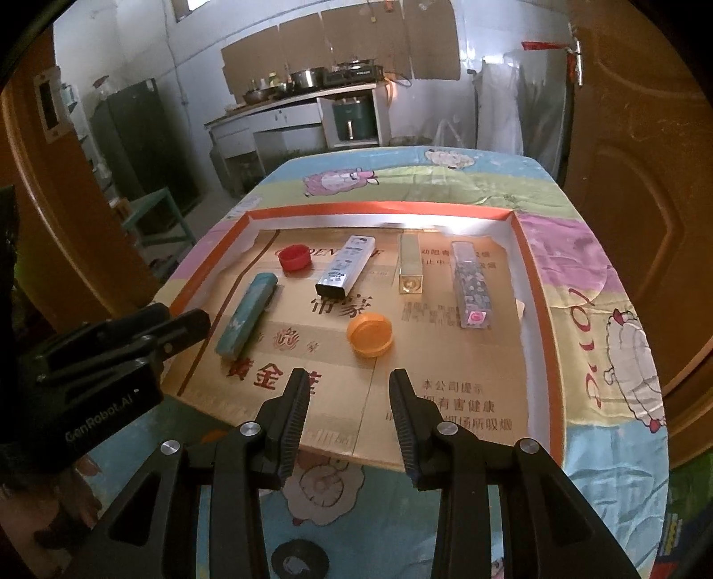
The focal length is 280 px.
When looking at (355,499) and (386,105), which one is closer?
(355,499)

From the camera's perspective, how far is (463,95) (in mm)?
1331

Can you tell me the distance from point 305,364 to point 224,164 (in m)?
2.127

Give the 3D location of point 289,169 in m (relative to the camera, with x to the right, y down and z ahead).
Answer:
(-0.124, -0.273, 0.496)

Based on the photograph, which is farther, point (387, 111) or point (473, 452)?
point (387, 111)

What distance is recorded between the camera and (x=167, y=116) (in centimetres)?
171.5

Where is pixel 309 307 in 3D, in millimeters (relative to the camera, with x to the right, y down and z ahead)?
(-33, 2, 217)

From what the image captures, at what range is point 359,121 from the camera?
1376 millimetres

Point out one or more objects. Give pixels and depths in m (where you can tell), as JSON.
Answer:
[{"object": "blue lighter", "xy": [247, 314], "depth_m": 0.207}, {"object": "red cap", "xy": [294, 257], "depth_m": 0.249}, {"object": "white patterned box", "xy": [346, 272], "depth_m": 0.217}, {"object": "gold box", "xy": [411, 270], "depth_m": 0.202}, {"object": "clear patterned box", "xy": [470, 285]}, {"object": "orange cap", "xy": [370, 334], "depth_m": 0.179}]

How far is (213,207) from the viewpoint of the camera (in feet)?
6.937

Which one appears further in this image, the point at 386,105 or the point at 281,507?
the point at 386,105

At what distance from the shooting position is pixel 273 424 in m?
0.080

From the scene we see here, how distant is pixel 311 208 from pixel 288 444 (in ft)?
0.838

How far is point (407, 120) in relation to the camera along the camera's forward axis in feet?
5.161

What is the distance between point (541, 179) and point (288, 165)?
1.599 feet

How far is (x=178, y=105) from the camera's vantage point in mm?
1694

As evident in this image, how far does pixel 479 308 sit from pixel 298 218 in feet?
0.712

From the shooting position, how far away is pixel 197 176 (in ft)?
7.535
